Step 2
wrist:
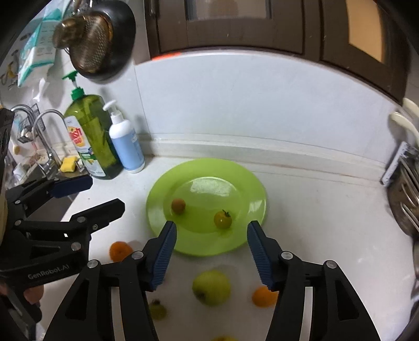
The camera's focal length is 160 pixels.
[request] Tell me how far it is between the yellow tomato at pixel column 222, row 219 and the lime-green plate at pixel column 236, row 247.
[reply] Around 1.8 inches.
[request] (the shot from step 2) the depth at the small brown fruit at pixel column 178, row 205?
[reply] I'd say 10.7 inches.
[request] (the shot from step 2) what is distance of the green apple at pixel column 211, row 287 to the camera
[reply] 6.2 inches, roughly.
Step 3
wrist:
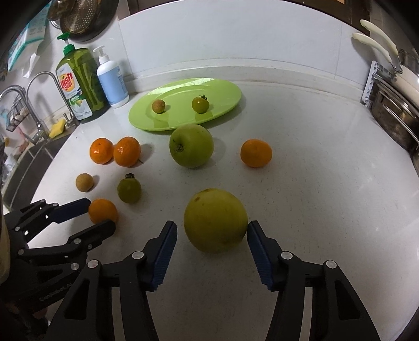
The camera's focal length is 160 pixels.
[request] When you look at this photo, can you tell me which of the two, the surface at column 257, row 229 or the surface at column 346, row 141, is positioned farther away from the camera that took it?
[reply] The farther one is the surface at column 346, row 141.
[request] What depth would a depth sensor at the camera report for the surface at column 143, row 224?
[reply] It's about 6.0 inches away.
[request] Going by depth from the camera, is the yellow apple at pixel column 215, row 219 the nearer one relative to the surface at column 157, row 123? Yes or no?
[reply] yes
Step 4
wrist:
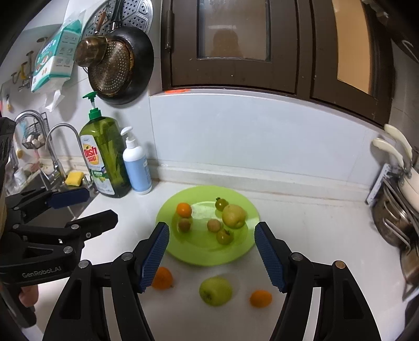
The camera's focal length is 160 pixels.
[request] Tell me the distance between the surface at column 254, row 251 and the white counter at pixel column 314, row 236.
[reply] 6.1 inches or so.
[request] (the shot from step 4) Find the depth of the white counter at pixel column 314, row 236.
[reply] 12.0 inches or so.
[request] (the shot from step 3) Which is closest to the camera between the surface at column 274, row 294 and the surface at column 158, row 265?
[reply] That would be the surface at column 158, row 265.
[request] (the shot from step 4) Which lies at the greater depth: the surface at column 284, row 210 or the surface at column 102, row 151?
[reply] I'd go with the surface at column 284, row 210.
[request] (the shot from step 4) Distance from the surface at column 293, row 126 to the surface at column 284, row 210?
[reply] Close to 8.2 inches.
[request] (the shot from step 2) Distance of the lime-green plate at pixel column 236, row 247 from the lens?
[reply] That's 8.7 inches.
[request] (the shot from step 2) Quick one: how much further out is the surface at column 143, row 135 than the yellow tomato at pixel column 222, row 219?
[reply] by 6.2 inches
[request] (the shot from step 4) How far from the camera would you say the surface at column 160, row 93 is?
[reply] I'd estimate 14.4 inches.
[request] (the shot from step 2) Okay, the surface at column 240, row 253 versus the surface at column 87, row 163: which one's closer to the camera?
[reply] The surface at column 240, row 253, it seems.
